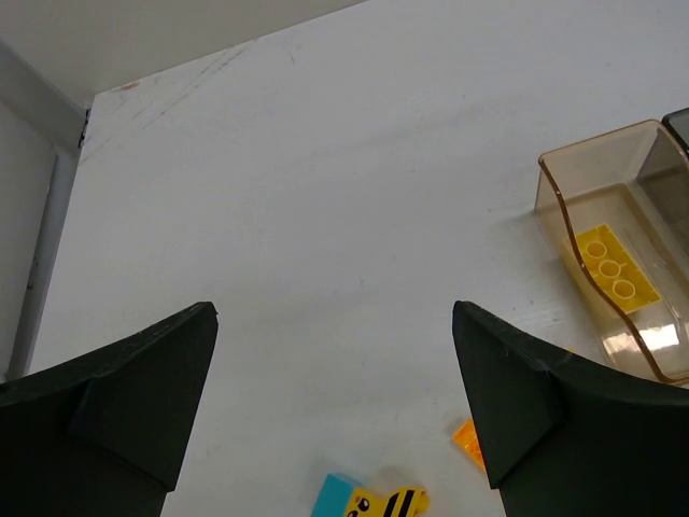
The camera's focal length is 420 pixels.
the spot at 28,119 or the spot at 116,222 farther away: spot at 28,119
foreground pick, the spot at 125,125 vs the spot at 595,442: spot at 595,442
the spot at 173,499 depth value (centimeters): 31.3
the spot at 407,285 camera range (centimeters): 33.9
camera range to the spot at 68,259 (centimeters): 45.3
